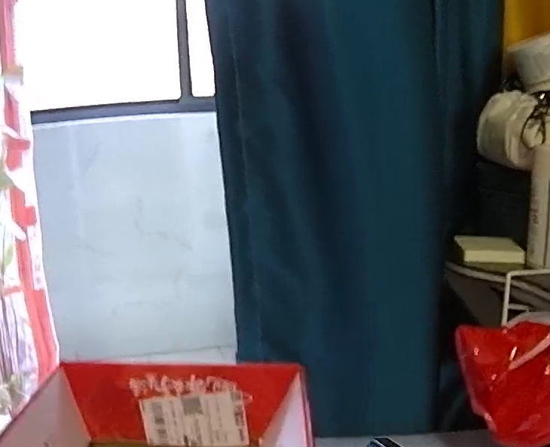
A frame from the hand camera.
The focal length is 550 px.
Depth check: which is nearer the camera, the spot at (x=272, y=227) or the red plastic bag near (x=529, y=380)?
The red plastic bag near (x=529, y=380).
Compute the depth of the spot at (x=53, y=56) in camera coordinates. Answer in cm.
214.1 centimeters.
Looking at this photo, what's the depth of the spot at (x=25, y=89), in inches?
45.6 inches.
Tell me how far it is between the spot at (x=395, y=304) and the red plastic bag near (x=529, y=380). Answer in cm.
21.8 centimeters.
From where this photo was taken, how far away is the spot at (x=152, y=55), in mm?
2244 millimeters.
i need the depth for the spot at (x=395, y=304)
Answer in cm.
69.6 centimeters.
